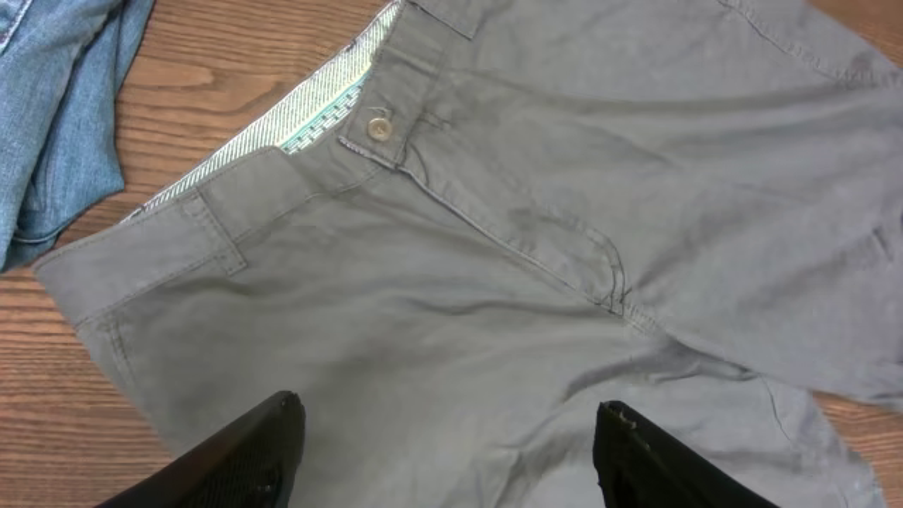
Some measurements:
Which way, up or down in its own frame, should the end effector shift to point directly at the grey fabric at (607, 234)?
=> Down.
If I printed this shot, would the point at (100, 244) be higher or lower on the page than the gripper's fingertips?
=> Higher.
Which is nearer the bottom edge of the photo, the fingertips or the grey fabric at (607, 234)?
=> The fingertips.
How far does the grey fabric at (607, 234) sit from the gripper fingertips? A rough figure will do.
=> About 25 cm.
